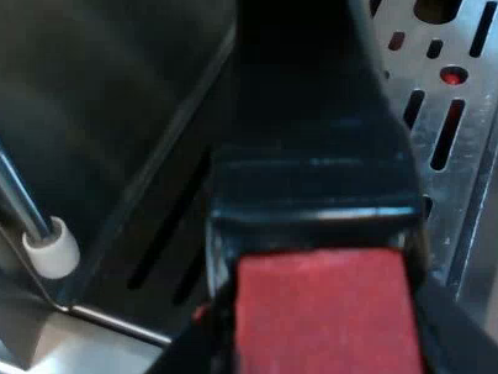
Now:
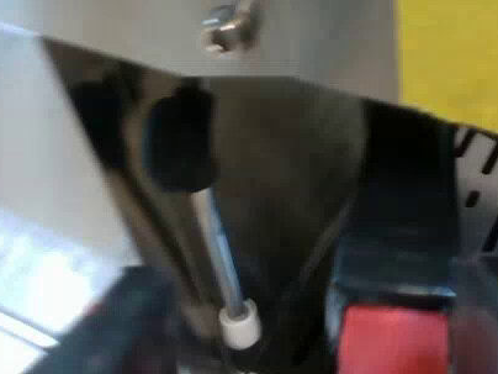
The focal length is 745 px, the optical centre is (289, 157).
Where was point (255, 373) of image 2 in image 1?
[83, 306]
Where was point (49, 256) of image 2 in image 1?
out of view
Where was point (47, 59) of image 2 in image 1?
out of view
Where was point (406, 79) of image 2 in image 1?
out of view
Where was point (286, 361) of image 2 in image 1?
[124, 284]
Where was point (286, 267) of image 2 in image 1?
[117, 170]
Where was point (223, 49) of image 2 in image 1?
out of view
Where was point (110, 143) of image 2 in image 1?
out of view
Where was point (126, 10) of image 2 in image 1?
out of view
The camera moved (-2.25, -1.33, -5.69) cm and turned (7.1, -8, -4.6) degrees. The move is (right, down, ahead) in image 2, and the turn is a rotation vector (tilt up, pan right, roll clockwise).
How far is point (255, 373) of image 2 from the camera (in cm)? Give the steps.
Same point in image 1: (83, 306)
Lens distortion: small
Corrected for the turn = (83, 306) rotated by (-7.1, 8, 4.6) degrees = (172, 386)
Disparity in x = 172 - 255 = -83 px
Pixels from centre = 172 - 289 = -117 px
Depth = (focal length * move right - pixels from centre * move ahead) / disparity = (745 * (-2.25) - (-117) * (-5.69)) / (-83) = (-1676.25 - 665.73) / (-83) = -2341.98 / (-83) = 28.2 cm
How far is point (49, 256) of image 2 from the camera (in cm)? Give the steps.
Same point in image 1: out of view, so can't triangulate
Estimated depth ~ 26.9 cm
